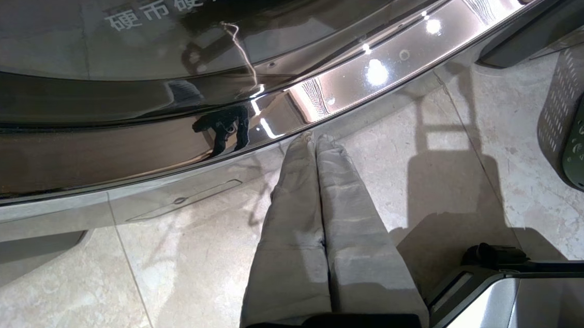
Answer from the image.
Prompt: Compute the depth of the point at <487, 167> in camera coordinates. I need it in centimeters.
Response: 64.6

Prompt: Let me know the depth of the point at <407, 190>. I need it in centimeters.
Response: 63.7

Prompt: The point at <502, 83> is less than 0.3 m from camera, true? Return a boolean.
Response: false

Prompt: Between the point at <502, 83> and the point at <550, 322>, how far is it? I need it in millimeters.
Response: 464

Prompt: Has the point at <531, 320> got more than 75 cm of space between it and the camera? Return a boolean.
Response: false

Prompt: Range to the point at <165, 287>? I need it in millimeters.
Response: 603

